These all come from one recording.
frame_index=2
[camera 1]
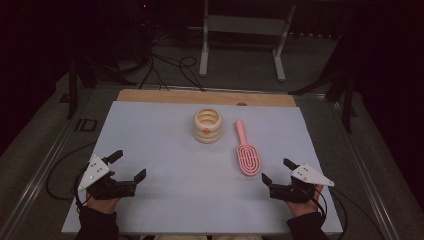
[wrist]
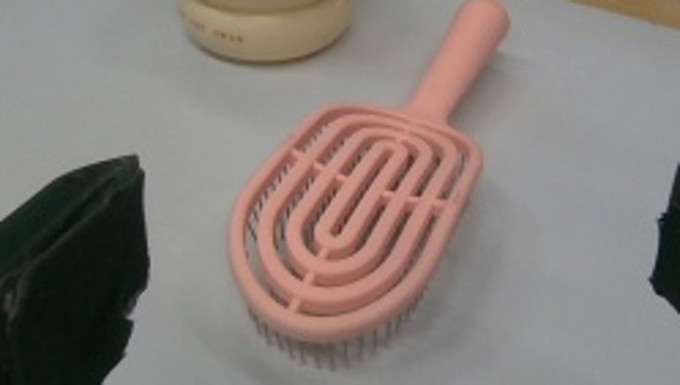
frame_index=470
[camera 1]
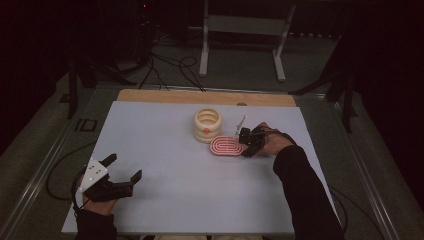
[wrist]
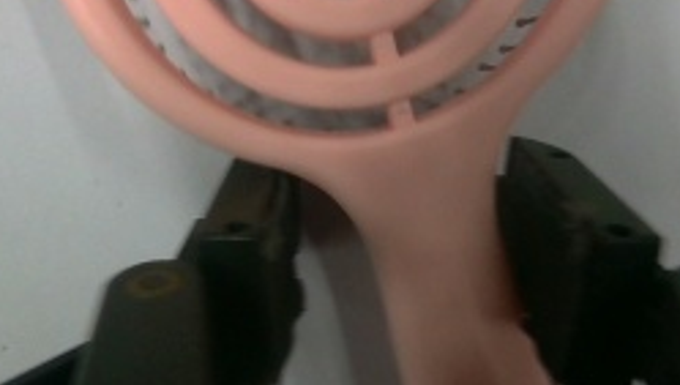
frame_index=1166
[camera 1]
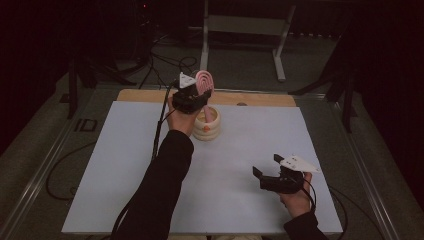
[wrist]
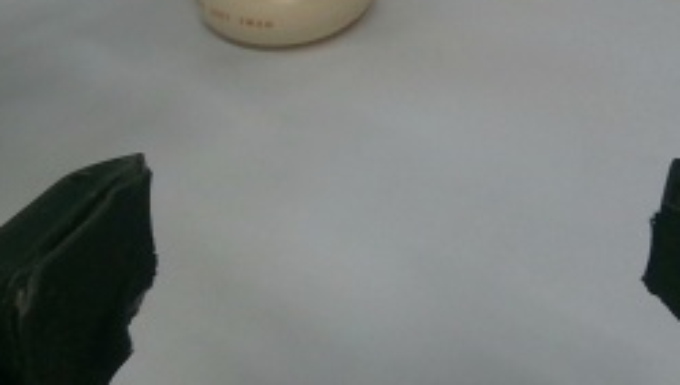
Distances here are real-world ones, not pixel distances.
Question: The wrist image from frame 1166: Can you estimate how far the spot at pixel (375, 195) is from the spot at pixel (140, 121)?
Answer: Around 12.1 cm.

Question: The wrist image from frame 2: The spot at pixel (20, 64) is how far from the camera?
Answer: Around 33.3 cm.

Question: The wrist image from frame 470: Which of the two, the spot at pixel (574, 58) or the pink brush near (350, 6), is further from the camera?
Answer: The spot at pixel (574, 58).

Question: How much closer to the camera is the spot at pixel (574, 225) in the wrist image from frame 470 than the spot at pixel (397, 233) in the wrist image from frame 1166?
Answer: 15.6 cm.

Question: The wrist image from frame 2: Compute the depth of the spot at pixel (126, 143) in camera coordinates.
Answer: Around 28.4 cm.

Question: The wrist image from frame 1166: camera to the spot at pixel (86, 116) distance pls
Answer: Around 28.4 cm.

